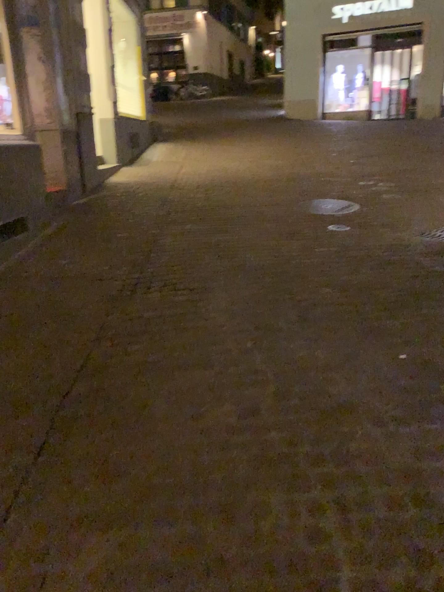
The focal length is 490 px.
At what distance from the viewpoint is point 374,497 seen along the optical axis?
5.54 feet

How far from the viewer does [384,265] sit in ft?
12.3

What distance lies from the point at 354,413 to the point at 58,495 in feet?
4.05

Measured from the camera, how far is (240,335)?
2803 millimetres

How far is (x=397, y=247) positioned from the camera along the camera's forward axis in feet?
13.6

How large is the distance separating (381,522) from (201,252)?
114 inches

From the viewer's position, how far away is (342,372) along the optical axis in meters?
2.42

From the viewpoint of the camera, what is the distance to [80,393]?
7.65 feet

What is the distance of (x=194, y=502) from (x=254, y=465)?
278 mm

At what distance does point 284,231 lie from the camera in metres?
4.69

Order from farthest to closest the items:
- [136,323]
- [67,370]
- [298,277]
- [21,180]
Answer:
[21,180], [298,277], [136,323], [67,370]

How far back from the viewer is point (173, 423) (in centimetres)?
209

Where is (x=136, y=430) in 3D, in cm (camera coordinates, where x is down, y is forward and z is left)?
(59, 205, 36)

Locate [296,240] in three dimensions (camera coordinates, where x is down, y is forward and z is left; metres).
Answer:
(-0.44, 4.41, -0.68)

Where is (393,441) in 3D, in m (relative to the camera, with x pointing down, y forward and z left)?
(0.61, 1.96, -0.69)

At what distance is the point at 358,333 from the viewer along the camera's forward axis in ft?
9.15

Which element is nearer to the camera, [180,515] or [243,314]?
[180,515]

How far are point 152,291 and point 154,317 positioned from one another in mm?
413

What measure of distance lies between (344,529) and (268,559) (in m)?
0.28

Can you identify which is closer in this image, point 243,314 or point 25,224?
point 243,314

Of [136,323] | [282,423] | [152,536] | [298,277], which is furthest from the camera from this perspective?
[298,277]

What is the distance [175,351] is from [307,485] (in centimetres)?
114
